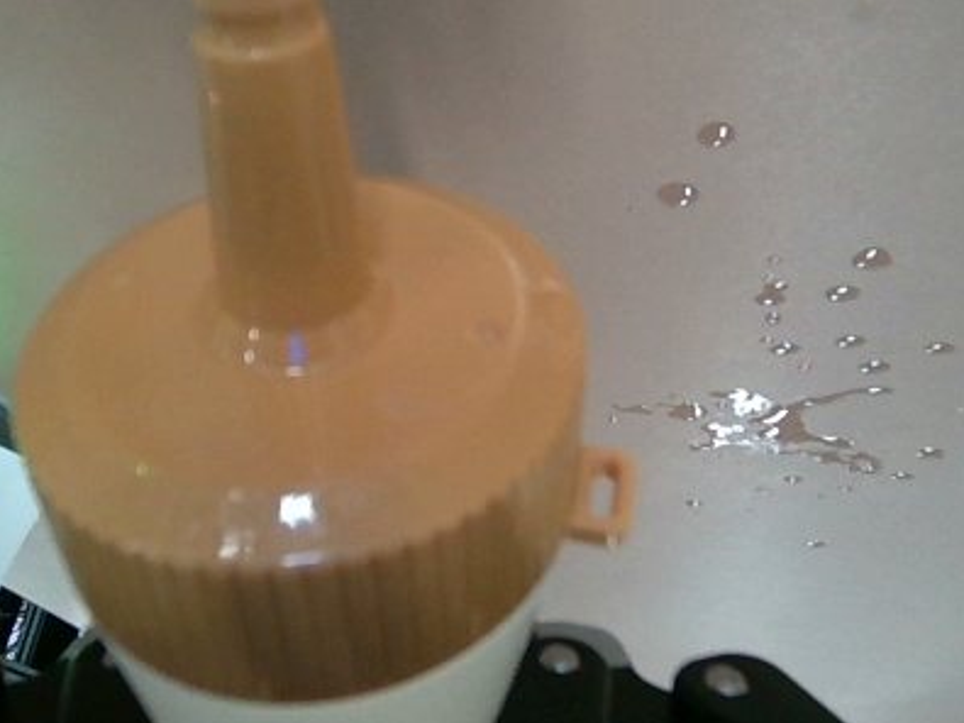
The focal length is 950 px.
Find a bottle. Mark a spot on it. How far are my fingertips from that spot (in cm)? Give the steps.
Where the fingertips would meet: pixel (370, 580), depth ≈ 16.4 cm
Bottle: pixel (298, 401), depth ≈ 9.4 cm
Ahead = object depth − fingertip depth = 9.4 − 16.4 = -7.0 cm
Right of the fingertips ≈ -0.3 cm
Down from the fingertips ≈ -4.3 cm
Straight-line distance = √(ahead² + right² + down²) = √((-7.0)² + (-0.3)² + (-4.3)²) = 8.2 cm
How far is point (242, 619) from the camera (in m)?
0.087
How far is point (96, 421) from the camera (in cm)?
9.3
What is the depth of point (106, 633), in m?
0.096
